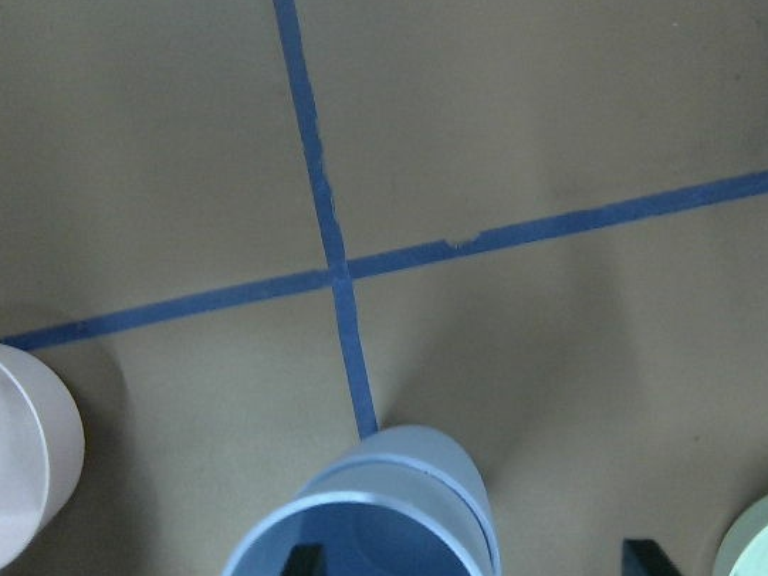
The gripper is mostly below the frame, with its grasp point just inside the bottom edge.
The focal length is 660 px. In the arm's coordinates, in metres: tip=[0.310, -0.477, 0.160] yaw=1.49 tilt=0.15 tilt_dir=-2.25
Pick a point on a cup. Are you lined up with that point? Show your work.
Cup: at (24, 427)
Going straight down, the gripper lands at: (482, 492)
Error right in the image ≈ -0.241 m
Error up in the image ≈ 0.008 m
Image right, in the arm's axes = (cos(yaw), sin(yaw)) = (cos(1.49), sin(1.49)) = (0.081, 0.997)
Image up, in the arm's axes = (-sin(yaw), cos(yaw)) = (-0.997, 0.081)
Move = error right · image right + error up · image up = -0.241 · (0.081, 0.997) + 0.008 · (-0.997, 0.081) = (-0.027, -0.240) m
New position = tip + move = (0.310, -0.477) + (-0.027, -0.240) = (0.283, -0.717) m
Length of the move = √((-0.027)² + (-0.240)²) = 0.242 m
Lined up (within 0.02 m)? 0.242 ≥ 0.02, so no
